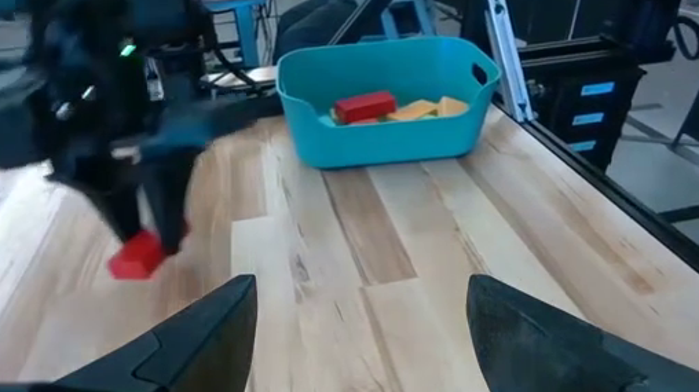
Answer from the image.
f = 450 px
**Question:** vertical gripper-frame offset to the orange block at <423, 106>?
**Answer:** 5 mm up

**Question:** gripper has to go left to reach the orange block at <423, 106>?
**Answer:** Nope

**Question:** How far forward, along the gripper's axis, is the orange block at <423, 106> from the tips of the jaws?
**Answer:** Around 416 mm

